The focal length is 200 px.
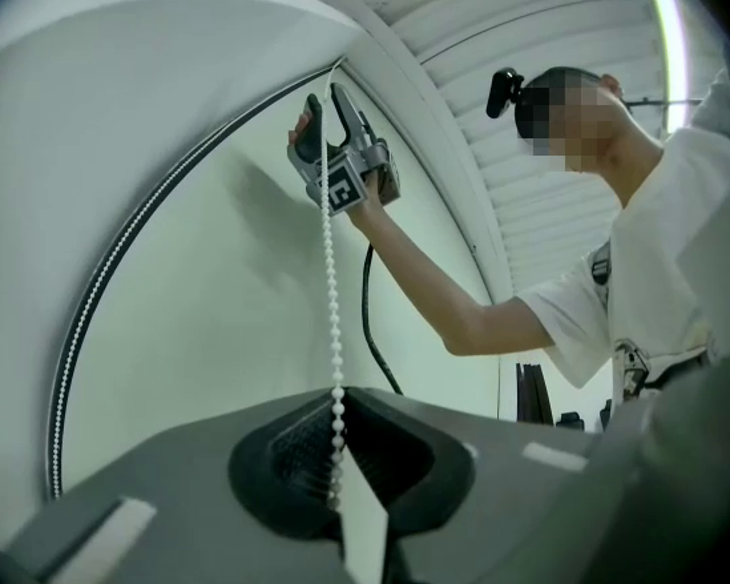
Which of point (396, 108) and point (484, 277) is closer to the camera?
point (396, 108)

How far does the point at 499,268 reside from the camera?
1.905 meters

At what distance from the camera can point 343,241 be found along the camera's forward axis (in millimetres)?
378

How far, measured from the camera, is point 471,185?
47.21 inches

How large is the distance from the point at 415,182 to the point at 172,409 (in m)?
1.075

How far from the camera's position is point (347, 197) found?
235 millimetres

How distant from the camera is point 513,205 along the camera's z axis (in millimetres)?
1441

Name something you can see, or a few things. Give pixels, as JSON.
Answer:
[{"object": "chain", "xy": [331, 288]}]

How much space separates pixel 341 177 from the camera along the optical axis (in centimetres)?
22.1

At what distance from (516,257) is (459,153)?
1.470 m

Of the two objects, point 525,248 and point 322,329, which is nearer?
point 322,329

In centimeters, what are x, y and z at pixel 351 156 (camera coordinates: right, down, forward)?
(-1.3, -16.4, 21.5)

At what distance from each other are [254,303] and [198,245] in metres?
0.096

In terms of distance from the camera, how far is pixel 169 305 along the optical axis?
148 millimetres

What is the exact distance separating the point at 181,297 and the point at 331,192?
214 millimetres

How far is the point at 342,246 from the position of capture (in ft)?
1.218

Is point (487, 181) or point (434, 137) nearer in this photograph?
point (434, 137)

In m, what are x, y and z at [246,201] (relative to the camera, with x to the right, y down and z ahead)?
(-0.162, -0.127, 0.236)
